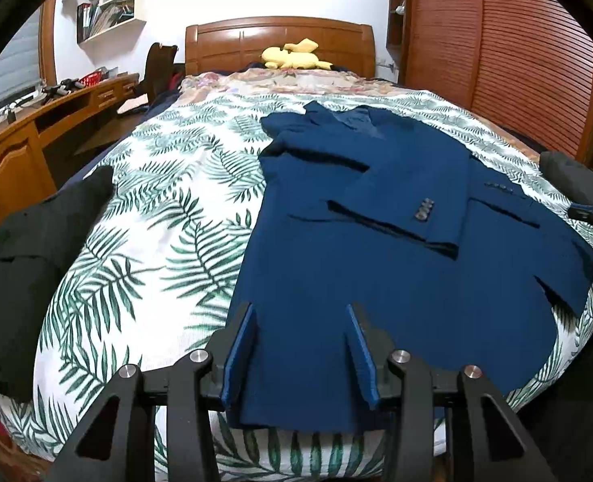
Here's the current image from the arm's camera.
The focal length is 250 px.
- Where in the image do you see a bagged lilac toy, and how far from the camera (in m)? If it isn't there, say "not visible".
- not visible
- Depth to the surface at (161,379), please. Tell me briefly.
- I'd say 0.066 metres.
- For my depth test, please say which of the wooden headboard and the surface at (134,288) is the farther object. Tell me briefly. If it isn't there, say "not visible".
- That would be the wooden headboard.
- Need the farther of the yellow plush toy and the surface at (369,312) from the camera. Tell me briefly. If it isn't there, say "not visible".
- The yellow plush toy is the more distant one.
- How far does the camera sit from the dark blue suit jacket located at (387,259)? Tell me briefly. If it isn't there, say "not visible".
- 0.186 metres or so.
